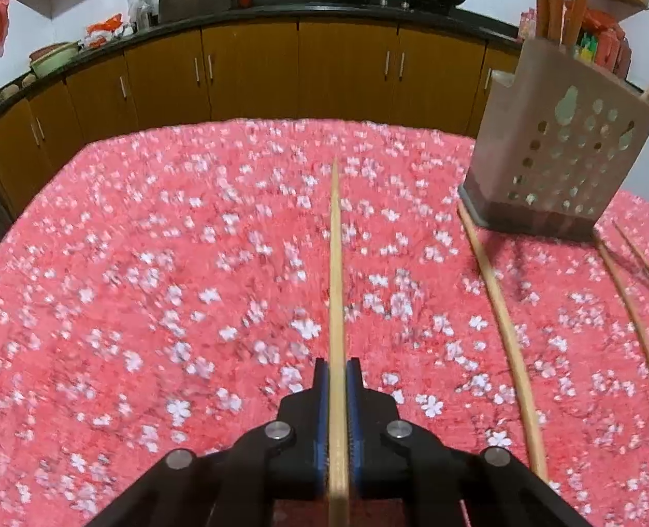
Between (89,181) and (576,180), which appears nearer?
(576,180)

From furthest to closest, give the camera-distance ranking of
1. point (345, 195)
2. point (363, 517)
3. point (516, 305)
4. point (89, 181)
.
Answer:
point (89, 181)
point (345, 195)
point (516, 305)
point (363, 517)

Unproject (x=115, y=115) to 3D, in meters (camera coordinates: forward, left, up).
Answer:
(1.154, 0.989, 0.726)

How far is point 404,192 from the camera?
23.8 centimetres

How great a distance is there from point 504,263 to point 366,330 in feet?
0.365

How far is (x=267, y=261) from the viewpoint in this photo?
0.186 meters

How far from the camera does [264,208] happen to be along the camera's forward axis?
21.9 centimetres

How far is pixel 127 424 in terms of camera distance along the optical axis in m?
0.113

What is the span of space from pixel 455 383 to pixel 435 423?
23 millimetres

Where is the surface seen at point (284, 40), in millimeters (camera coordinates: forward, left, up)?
(1009, 161, 869)

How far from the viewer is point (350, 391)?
98 mm

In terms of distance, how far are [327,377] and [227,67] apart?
134.4 cm

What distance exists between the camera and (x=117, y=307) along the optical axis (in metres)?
0.158

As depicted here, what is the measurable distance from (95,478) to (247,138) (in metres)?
0.304

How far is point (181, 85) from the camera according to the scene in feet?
3.628

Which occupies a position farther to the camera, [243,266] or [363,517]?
[243,266]

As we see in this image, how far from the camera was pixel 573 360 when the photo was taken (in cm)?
13.8

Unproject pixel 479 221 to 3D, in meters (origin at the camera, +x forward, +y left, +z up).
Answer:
(0.215, -0.114, 0.033)

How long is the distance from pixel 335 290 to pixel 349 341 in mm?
25

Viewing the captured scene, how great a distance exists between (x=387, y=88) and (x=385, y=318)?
1.270 metres

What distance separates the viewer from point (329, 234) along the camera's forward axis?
0.658 ft

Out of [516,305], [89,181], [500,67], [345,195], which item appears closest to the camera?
[516,305]

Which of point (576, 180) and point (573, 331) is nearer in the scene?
point (573, 331)
